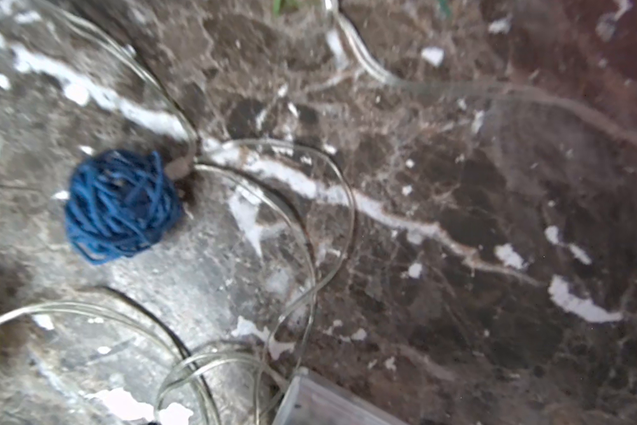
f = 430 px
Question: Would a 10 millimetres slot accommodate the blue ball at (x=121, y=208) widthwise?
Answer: No.

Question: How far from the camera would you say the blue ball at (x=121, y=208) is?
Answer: Approximately 112 millimetres.

